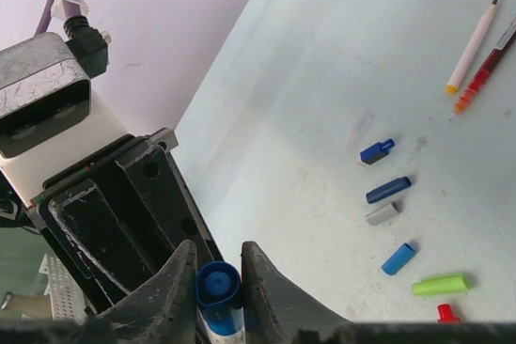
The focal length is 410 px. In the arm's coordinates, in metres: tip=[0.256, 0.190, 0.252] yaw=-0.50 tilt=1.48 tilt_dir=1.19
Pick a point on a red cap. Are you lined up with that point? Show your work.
Red cap: at (445, 310)
Going straight down, the gripper lands at: (503, 334)
Error right in the image ~ -0.029 m
Error up in the image ~ 0.023 m
Image right, in the arm's axes = (cos(yaw), sin(yaw)) = (cos(-0.50), sin(-0.50)) = (0.878, -0.479)
Image up, in the arm's axes = (-sin(yaw), cos(yaw)) = (0.479, 0.878)
Move = error right * image right + error up * image up = -0.029 * (0.878, -0.479) + 0.023 * (0.479, 0.878) = (-0.014, 0.034) m
New position = tip + move = (0.256, 0.190) + (-0.014, 0.034) = (0.242, 0.224) m
Length of the move = sqrt((-0.014)**2 + 0.034**2) = 0.037 m
Lined up (within 0.02 m)? 0.037 >= 0.02, so no
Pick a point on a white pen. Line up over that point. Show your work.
White pen: at (485, 23)
Going straight down, the gripper lands at: (503, 334)
Error right in the image ~ 0.073 m (measured in the arm's xy plane; from this camera angle, the point appears left of the landing spot)
Error up in the image ~ 0.247 m
Image right, in the arm's axes = (cos(yaw), sin(yaw)) = (cos(-0.50), sin(-0.50)) = (0.878, -0.479)
Image up, in the arm's axes = (-sin(yaw), cos(yaw)) = (0.479, 0.878)
Move = error right * image right + error up * image up = 0.073 * (0.878, -0.479) + 0.247 * (0.479, 0.878) = (0.182, 0.182) m
New position = tip + move = (0.256, 0.190) + (0.182, 0.182) = (0.438, 0.372) m
Length of the move = sqrt(0.182**2 + 0.182**2) = 0.257 m
Lined up to begin with (within 0.02 m)? 0.257 >= 0.02, so no
